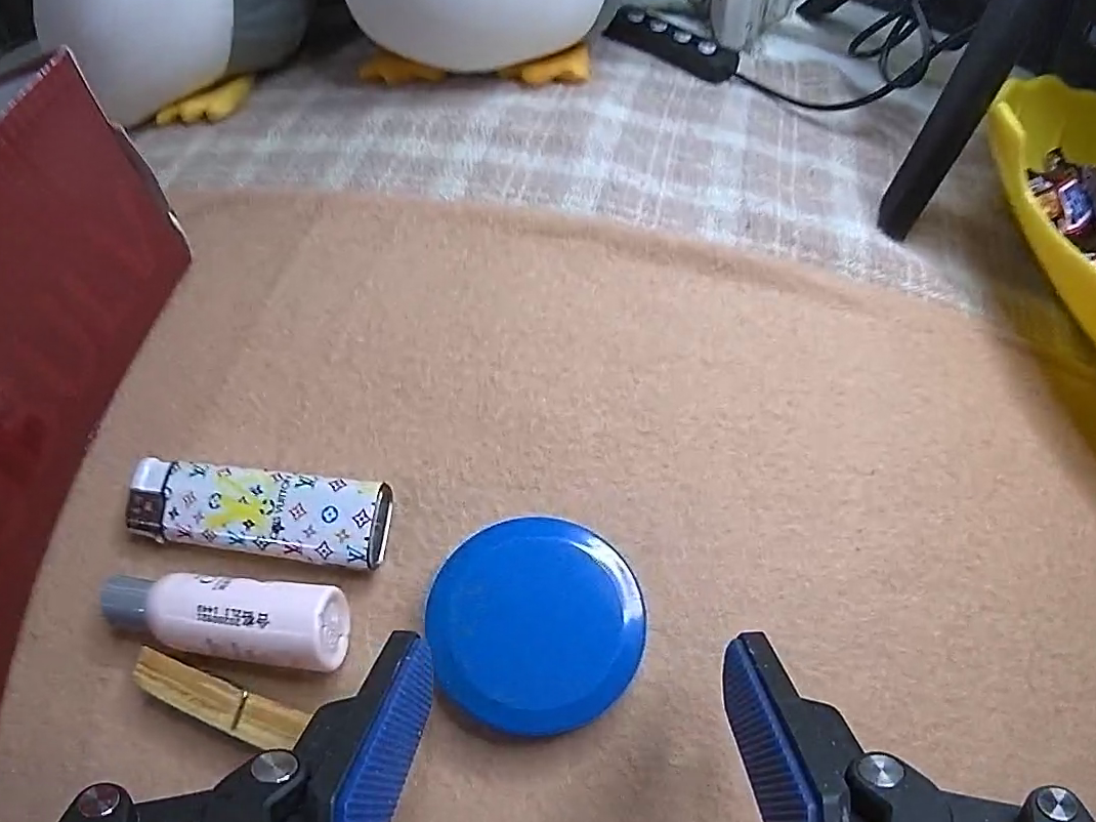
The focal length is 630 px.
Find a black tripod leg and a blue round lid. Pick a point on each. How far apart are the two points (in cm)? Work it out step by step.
Black tripod leg: pixel (1002, 44), depth: about 13.4 cm
Blue round lid: pixel (535, 613), depth: about 13.4 cm
Offset across the image: about 22.8 cm
Depth offset = 13.4 - 13.4 = 0.0 cm
Total distance = sqrt(offset across the image^2 + depth offset^2) = sqrt(22.8^2 + 0.0^2) = 22.8 cm
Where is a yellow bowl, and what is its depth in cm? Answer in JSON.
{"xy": [1036, 118], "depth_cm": 18.3}
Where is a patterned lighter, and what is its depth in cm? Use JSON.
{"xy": [325, 521], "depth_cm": 14.5}
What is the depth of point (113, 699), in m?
0.14
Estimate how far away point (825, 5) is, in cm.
22.6
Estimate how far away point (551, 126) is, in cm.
21.8
